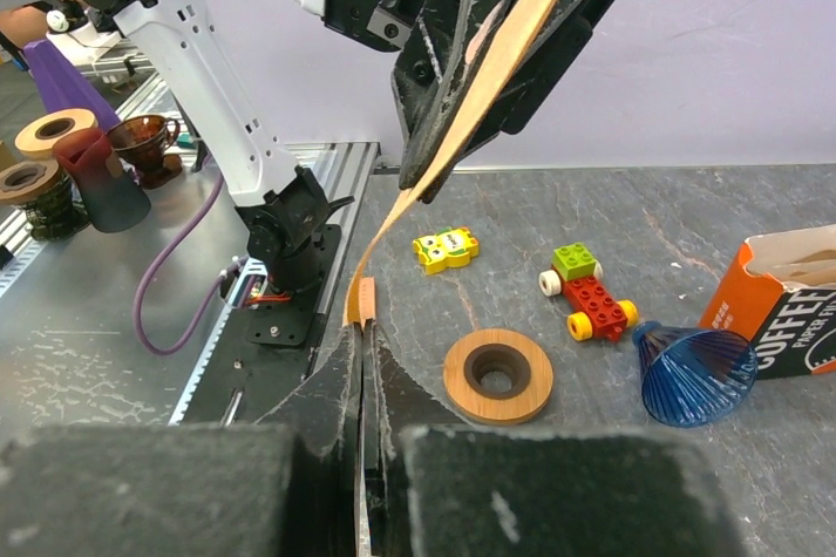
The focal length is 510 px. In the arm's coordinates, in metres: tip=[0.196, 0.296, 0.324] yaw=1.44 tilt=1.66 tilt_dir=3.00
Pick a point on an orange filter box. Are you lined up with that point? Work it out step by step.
Orange filter box: at (790, 298)
Going straight down, the gripper lands: below the picture
Gap right in the picture ~ 0.291 m
Gap up in the picture ~ 0.153 m
Picture right, in the arm's axes = (cos(yaw), sin(yaw)) = (cos(1.44), sin(1.44)) = (0.130, 0.991)
Picture up, in the arm's axes = (-sin(yaw), cos(yaw)) = (-0.991, 0.130)
Move = gap right * picture right + gap up * picture up = 0.291 * (0.130, 0.991) + 0.153 * (-0.991, 0.130) = (-0.114, 0.308) m
Target = tip + move = (0.196, 0.296) + (-0.114, 0.308) = (0.082, 0.604) m
Distance to move = sqrt((-0.114)**2 + 0.308**2) = 0.328 m
Lined up (within 0.02 m)? 0.328 >= 0.02, so no
